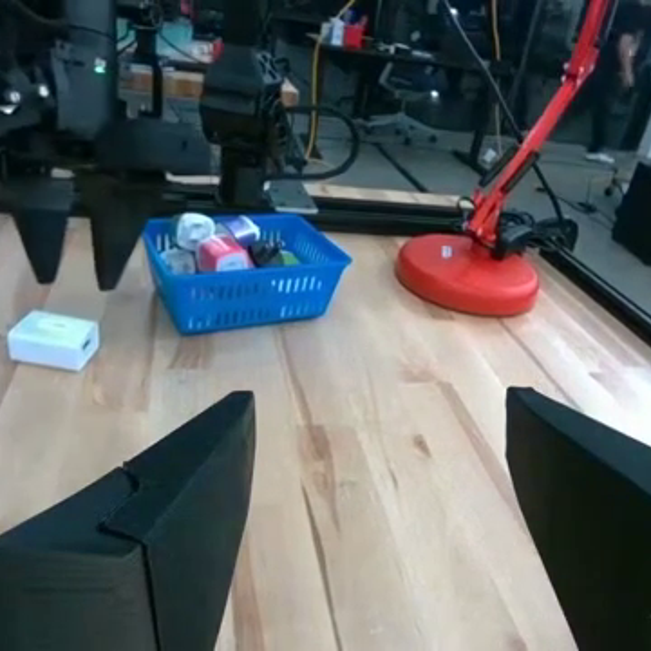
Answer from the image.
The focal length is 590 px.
- Does the white block near (53,340) have a width below 90 millimeters? Answer yes or no.
- Yes.
- Right or left? Which way must the white block near (53,340) be moved for it to appear horizontally centred in the photo?
- Right.
